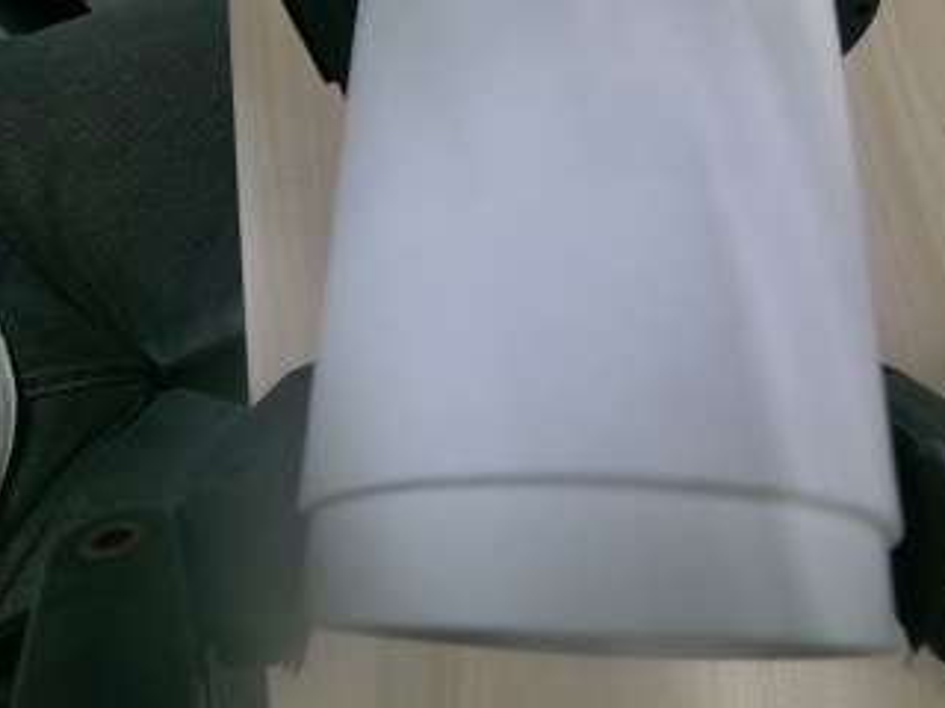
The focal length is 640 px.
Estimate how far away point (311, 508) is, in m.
0.069
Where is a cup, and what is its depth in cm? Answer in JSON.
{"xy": [598, 296], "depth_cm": 6.2}
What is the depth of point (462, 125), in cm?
6.7
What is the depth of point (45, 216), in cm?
29.6
